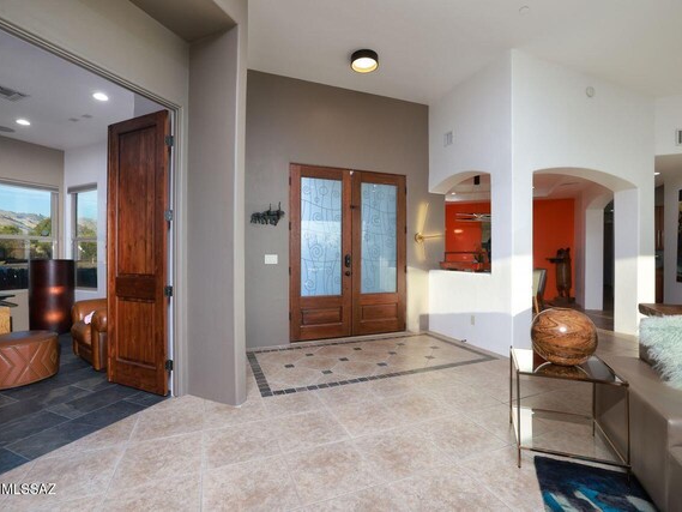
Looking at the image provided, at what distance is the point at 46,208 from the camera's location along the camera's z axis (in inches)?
239

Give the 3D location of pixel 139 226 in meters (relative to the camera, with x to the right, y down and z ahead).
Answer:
(-1.84, -0.27, 3.03)

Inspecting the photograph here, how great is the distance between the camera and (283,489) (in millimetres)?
1771

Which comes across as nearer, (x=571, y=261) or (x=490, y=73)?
(x=490, y=73)

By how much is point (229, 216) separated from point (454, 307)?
352 cm

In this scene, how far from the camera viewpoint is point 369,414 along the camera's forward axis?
8.57ft

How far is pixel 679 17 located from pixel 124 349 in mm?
6455

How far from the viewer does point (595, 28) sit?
12.0ft

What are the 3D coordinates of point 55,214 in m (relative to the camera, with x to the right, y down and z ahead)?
(-5.30, -0.78, 6.16)

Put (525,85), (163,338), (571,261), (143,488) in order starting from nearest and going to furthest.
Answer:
1. (143,488)
2. (163,338)
3. (525,85)
4. (571,261)

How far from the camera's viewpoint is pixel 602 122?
4629mm

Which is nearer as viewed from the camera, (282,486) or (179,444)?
(282,486)

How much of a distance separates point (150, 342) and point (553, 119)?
16.9 feet

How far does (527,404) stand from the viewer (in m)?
2.80

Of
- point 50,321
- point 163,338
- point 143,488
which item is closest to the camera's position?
point 143,488

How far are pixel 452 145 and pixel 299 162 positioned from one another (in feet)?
7.47

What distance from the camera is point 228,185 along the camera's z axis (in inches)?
110

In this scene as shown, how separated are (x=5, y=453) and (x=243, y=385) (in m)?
1.50

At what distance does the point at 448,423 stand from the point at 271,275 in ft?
9.31

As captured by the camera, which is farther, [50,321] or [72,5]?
[50,321]

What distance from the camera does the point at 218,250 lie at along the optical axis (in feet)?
9.37

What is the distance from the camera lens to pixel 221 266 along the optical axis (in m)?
2.84

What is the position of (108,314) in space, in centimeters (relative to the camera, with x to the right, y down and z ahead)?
(-221, 56, 315)
